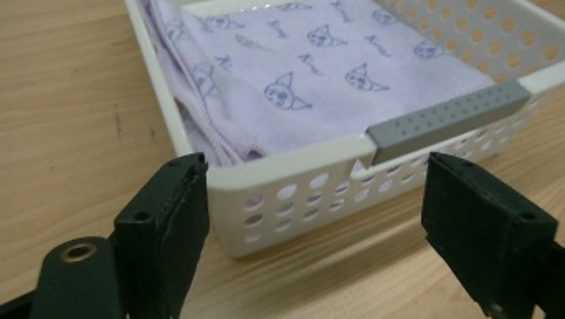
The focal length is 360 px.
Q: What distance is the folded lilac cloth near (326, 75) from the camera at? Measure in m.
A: roughly 0.241 m
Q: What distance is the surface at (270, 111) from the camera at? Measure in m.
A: roughly 0.208 m
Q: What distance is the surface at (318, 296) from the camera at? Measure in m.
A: roughly 0.176 m
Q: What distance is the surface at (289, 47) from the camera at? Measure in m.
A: roughly 0.260 m
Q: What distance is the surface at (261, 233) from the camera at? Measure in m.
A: roughly 0.168 m
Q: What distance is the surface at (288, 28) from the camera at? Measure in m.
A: roughly 0.276 m
